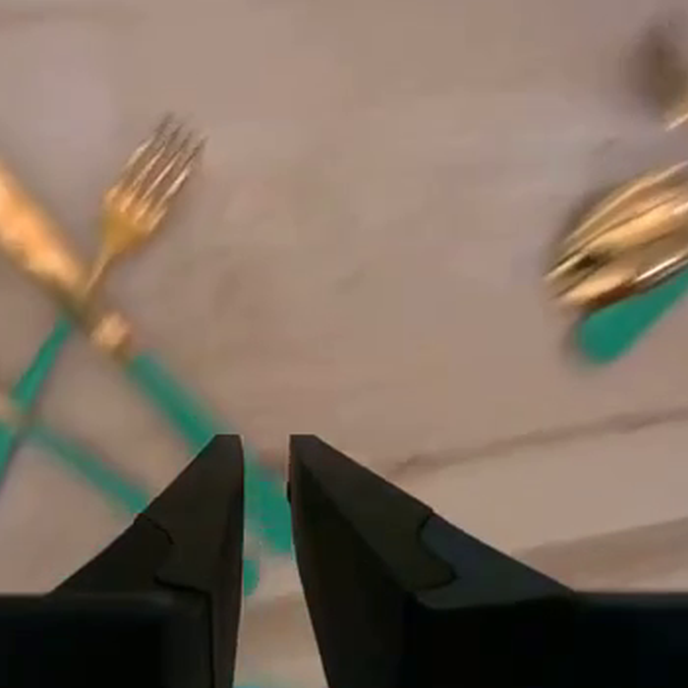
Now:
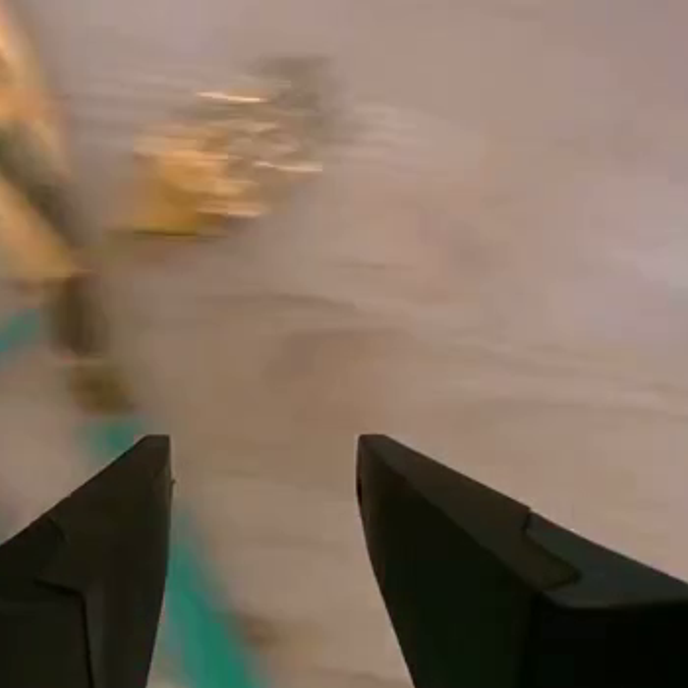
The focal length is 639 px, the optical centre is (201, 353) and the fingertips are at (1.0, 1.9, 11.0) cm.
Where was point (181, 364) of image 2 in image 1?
[168, 317]
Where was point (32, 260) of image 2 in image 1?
[60, 289]
